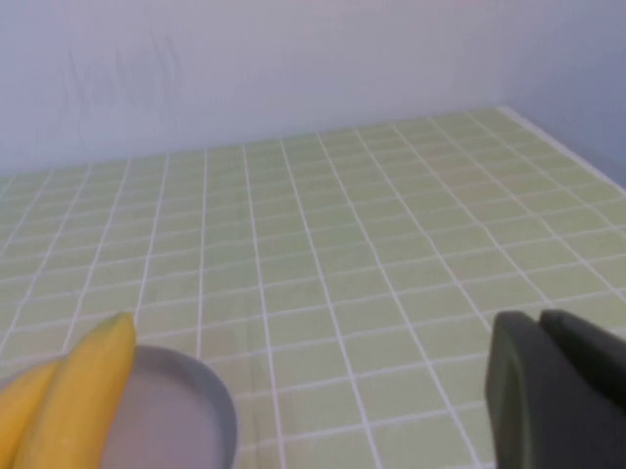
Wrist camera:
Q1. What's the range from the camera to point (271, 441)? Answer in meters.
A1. roughly 0.343 m

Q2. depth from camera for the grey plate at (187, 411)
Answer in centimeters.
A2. roughly 36.7 cm

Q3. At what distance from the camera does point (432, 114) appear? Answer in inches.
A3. roughly 30.7 in

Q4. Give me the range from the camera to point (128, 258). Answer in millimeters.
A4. roughly 550 mm

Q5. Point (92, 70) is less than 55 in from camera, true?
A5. yes

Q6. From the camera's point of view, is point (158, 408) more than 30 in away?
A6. no

